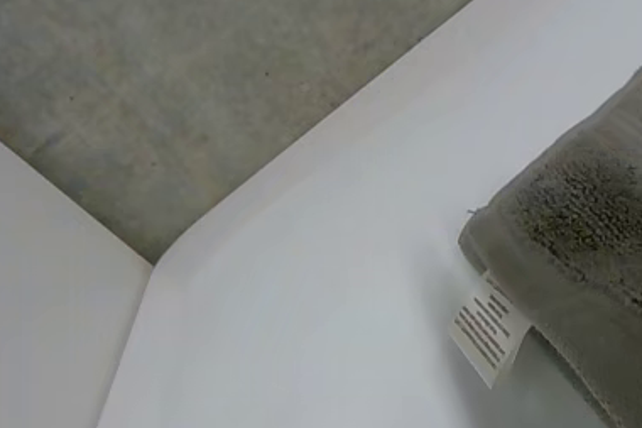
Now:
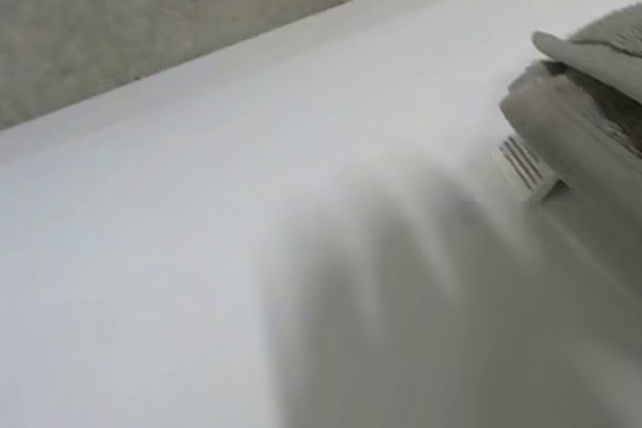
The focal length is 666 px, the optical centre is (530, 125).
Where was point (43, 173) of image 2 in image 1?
[428, 116]
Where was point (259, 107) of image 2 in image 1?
[591, 11]
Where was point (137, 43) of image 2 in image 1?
[413, 7]
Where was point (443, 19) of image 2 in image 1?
out of view
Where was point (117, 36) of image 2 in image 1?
[397, 5]
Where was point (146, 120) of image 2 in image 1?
[481, 56]
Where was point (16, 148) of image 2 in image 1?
[368, 114]
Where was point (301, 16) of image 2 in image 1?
out of view
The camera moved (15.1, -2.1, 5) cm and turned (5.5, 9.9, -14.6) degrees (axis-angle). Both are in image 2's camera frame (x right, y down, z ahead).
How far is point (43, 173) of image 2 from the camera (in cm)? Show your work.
Same point in image 1: (428, 116)
Lens distortion: too large to triangulate
Estimated depth ≈ 41.8 cm
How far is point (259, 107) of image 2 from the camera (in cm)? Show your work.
Same point in image 1: (591, 11)
Lens distortion: small
Corrected for the turn = (591, 11) rotated by (-5.5, -9.9, 14.6) degrees = (495, 80)
Parallax in x = 495 - 259 = 236 px
Pixels from centre = 495 - 530 = -35 px
Depth = (focal length * move right - pixels from centre * move ahead) / parallax = (666 * 15.1 - (-35) * 5) / 236 = (10056.6 - (-175)) / 236 = 10231.6 / 236 = 43.4 cm
